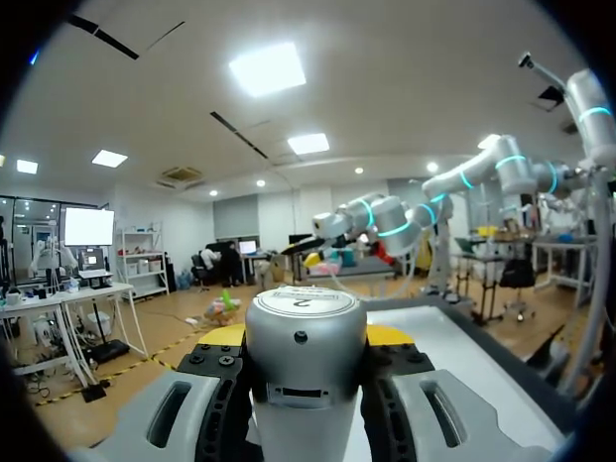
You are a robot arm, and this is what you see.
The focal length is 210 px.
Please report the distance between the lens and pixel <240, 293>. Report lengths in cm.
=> 399.4 cm
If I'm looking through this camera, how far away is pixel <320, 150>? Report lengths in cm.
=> 358.0 cm
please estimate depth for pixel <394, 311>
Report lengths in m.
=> 0.648 m
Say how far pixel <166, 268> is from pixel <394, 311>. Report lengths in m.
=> 5.093 m
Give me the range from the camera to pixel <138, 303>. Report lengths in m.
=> 2.904 m
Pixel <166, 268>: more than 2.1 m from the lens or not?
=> Yes
